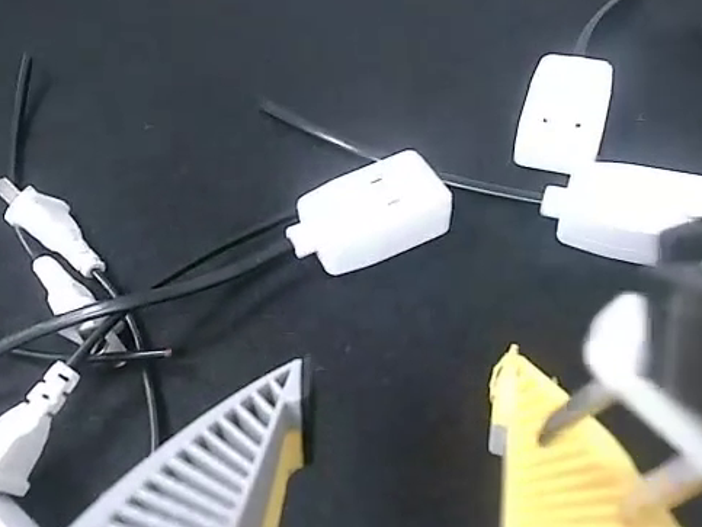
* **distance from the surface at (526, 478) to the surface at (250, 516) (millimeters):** 40
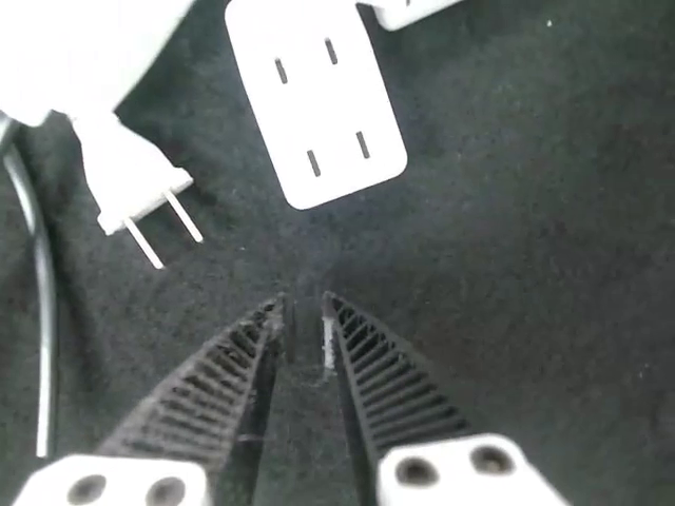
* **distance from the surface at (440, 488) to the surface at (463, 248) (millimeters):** 76
